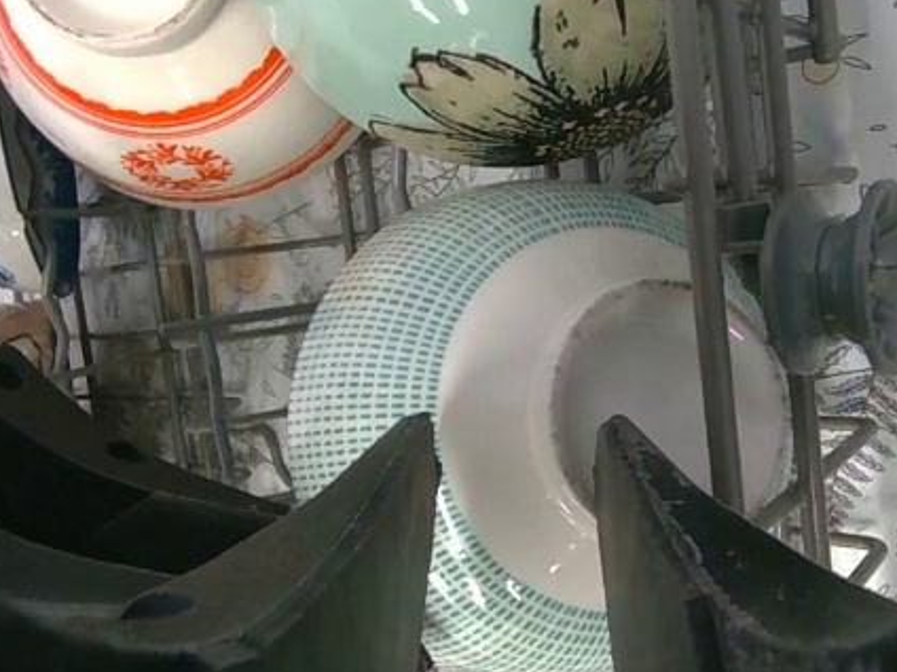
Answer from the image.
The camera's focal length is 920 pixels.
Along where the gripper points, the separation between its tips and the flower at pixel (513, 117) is 70 mm.
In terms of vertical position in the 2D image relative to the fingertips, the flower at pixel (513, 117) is further up.
